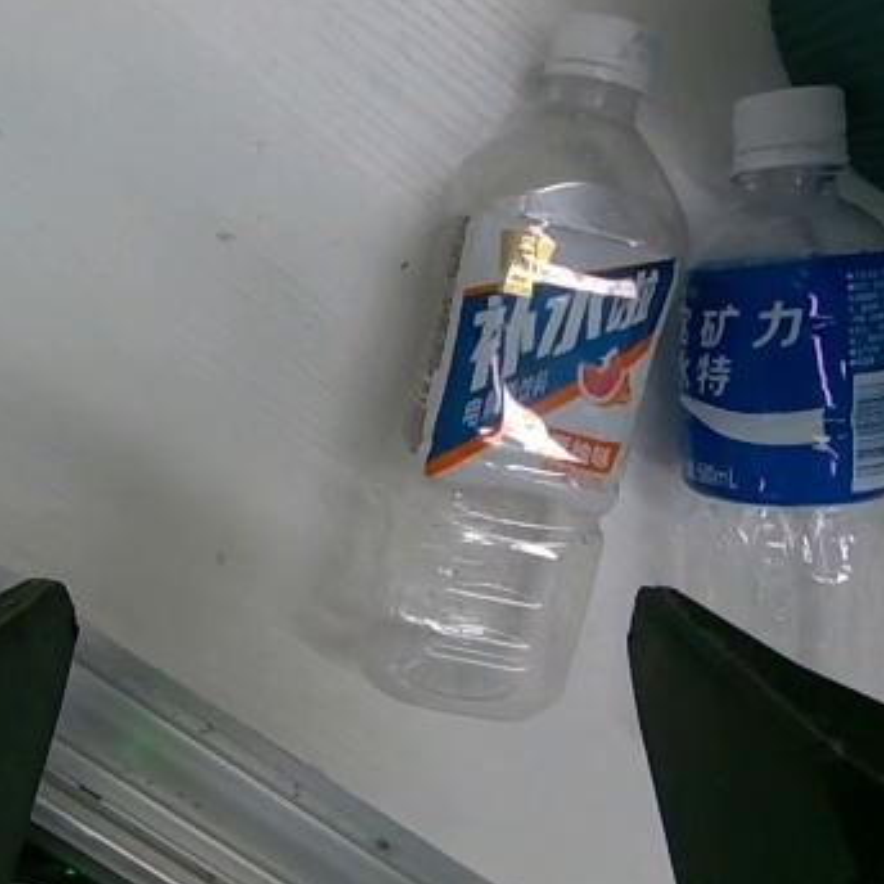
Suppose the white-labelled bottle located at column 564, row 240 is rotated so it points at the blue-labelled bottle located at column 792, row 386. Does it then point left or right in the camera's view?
right

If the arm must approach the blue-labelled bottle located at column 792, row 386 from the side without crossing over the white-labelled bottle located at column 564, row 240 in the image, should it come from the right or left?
right

